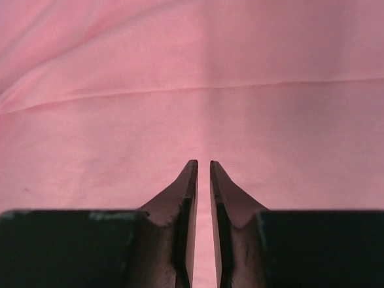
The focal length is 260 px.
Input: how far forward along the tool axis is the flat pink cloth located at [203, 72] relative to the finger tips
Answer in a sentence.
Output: For the fingertips to be even with the flat pink cloth located at [203, 72], the arm must advance 76 mm.
